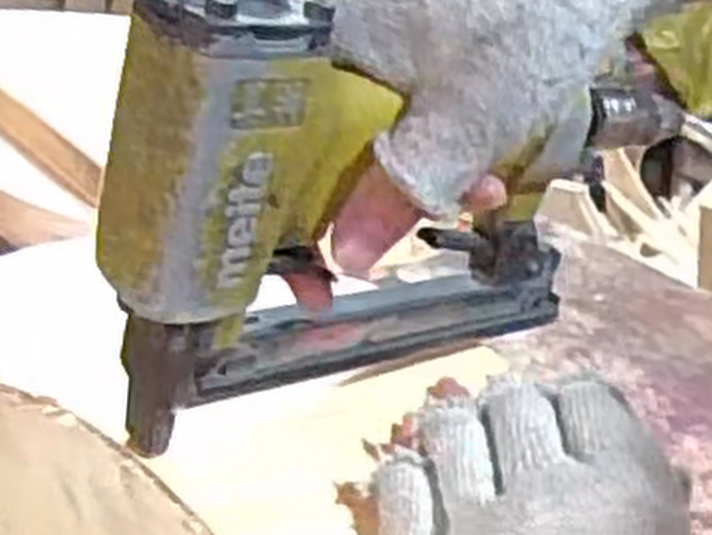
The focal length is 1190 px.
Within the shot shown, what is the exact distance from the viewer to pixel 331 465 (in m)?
0.368

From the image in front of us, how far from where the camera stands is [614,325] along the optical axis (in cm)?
112.8

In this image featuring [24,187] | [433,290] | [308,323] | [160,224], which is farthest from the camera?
[24,187]

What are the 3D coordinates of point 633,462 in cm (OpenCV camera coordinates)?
(7.3, 5.1, 31.7)

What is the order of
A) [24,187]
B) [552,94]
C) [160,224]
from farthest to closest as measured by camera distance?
[24,187] → [552,94] → [160,224]

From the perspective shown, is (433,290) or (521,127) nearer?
(521,127)

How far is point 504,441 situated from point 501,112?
0.306 feet

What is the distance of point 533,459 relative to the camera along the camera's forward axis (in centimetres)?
32.8

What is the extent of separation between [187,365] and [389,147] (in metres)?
0.087

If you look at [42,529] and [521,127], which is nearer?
[521,127]

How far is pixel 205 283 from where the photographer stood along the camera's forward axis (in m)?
0.313

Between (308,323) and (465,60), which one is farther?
(308,323)

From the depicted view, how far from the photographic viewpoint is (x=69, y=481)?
1.252 feet

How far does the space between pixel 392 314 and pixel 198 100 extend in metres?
0.129

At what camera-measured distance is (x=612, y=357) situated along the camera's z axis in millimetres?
1064

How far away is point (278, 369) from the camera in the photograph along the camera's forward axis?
1.186 feet

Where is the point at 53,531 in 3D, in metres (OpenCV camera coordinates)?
(-0.101, 0.088, 0.400)

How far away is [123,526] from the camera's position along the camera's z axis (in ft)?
1.203

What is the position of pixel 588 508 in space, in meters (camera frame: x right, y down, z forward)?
(0.059, 0.061, 0.307)

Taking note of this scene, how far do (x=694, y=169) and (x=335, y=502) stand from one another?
8.059ft

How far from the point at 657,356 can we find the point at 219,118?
2.807 feet

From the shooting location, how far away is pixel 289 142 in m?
0.305

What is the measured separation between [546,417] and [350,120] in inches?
4.06
